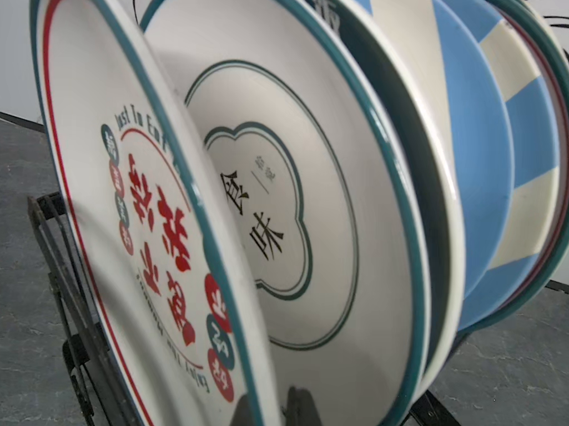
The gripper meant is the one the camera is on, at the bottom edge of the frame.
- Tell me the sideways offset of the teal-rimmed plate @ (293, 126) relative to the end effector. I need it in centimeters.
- right: 0.6 cm
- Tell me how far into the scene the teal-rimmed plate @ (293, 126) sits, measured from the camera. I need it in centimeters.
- 12.6 cm
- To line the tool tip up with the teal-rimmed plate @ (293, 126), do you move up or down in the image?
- up
